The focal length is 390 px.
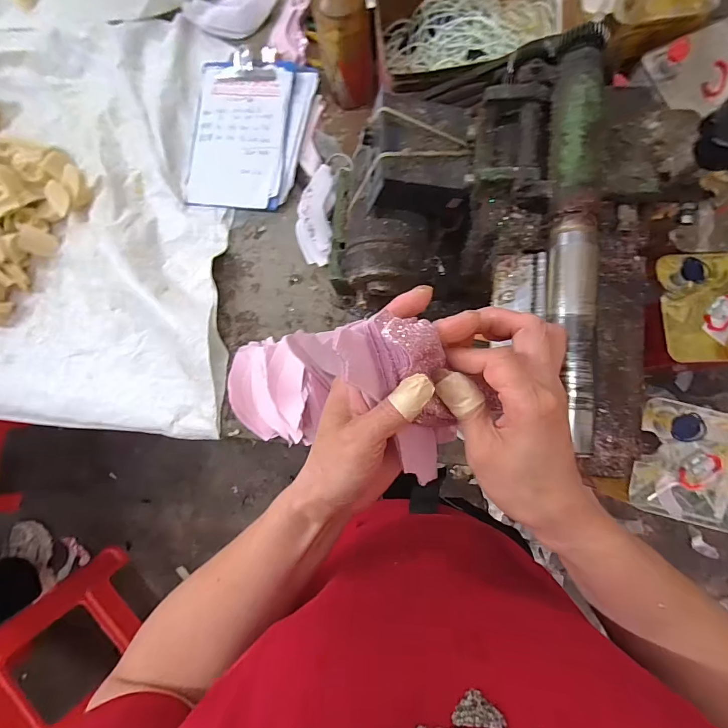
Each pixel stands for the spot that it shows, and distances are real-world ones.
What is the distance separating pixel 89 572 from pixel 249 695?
131.8cm

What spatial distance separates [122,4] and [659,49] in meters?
1.15

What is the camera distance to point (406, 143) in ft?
1.16

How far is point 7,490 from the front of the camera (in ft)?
4.04

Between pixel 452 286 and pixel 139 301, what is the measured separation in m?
0.43

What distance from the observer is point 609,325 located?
0.33 m

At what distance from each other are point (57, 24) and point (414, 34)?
1.891 feet

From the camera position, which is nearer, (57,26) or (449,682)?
(449,682)

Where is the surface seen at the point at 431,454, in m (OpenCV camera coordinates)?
(0.044, 0.059, 0.256)

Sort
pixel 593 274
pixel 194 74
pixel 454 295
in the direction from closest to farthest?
pixel 593 274 → pixel 454 295 → pixel 194 74

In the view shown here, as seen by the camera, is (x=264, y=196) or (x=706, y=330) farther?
(x=706, y=330)

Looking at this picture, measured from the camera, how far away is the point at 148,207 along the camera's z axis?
605 millimetres

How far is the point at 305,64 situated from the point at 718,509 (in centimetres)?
115.8

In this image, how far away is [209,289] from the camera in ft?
1.83

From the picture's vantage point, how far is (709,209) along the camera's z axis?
0.88 meters

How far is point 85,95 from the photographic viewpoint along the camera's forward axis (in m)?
0.63

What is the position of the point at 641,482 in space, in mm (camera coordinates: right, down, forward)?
(593, 254, 840)

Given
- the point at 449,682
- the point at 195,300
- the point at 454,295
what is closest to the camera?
the point at 449,682

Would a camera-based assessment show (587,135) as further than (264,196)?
No

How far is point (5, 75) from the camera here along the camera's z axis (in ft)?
2.05

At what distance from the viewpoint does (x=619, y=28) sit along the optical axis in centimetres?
95.8

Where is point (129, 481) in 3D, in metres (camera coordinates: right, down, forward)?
(-0.763, 0.383, 1.280)

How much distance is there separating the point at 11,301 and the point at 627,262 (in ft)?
2.67
